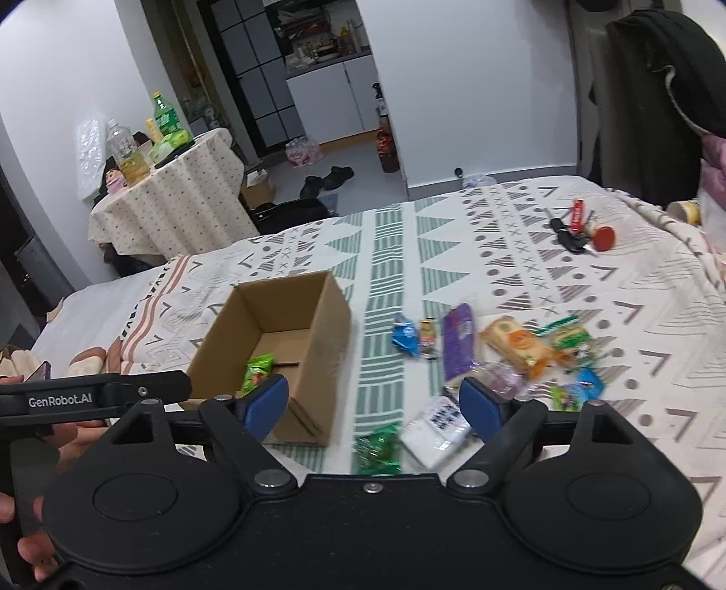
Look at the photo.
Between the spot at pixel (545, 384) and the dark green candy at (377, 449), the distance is 19.6 cm.
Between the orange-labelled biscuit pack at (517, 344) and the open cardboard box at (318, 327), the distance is 22.4 cm.
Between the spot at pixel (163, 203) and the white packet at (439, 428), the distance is 98.6 cm.
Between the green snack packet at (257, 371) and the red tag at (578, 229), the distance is 54.6 cm.
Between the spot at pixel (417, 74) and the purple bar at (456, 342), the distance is 139.3 cm.
